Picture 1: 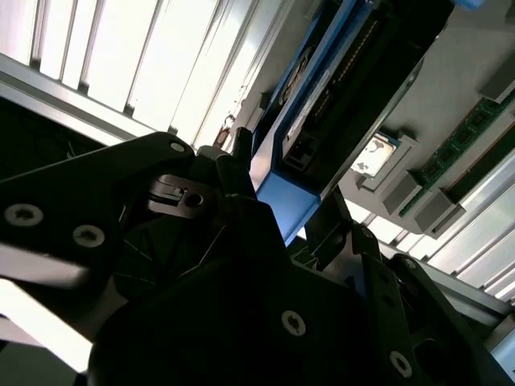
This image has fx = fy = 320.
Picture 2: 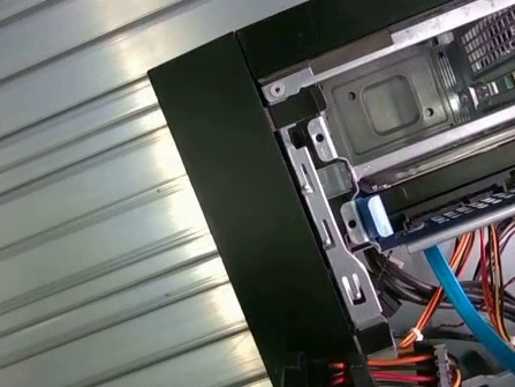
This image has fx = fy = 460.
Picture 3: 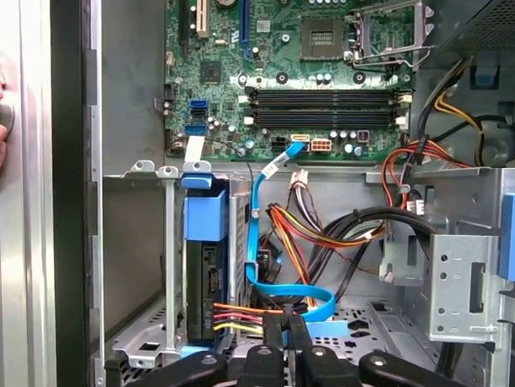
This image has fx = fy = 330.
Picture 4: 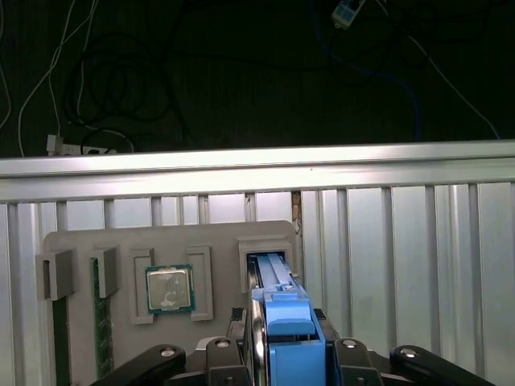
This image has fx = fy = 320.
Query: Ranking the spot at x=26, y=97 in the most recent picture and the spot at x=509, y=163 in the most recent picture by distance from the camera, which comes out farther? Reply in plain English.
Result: The spot at x=26, y=97 in the most recent picture is the more distant one.
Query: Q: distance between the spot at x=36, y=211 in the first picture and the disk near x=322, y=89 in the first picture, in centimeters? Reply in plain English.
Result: roughly 8.6 cm
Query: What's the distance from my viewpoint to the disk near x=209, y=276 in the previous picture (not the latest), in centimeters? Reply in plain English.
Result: 20.7 cm or so.
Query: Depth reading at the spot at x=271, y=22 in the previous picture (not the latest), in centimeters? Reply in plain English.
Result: Approximately 33.1 cm.
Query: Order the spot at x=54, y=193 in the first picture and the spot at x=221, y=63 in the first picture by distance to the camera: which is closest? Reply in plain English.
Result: Looks like the spot at x=54, y=193 in the first picture.
